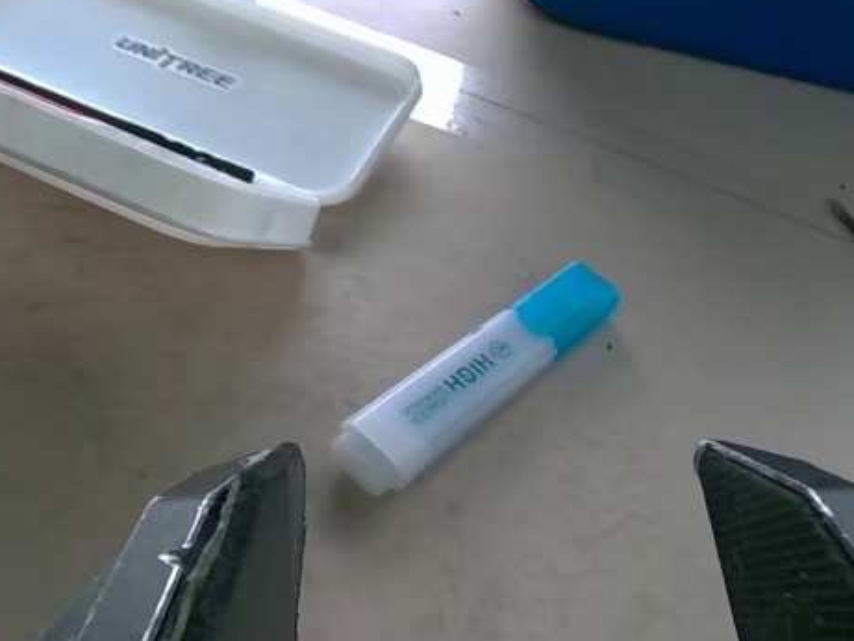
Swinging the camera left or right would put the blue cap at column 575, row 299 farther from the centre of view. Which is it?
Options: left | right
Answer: left
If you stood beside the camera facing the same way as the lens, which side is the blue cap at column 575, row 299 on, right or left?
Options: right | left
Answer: right
